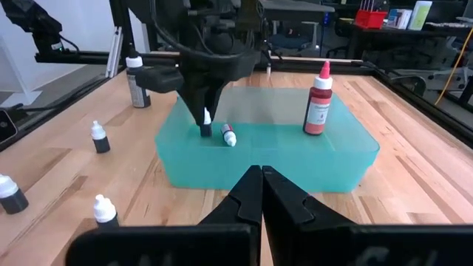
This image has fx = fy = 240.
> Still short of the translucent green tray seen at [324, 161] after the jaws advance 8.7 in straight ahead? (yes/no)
No.
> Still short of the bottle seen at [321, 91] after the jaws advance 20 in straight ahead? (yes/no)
No.
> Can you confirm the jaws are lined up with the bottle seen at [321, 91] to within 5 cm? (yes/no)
No.
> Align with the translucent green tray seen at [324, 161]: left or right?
Right.
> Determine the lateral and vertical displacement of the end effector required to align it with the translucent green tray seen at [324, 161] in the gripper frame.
3.2 in right, 2.6 in down.
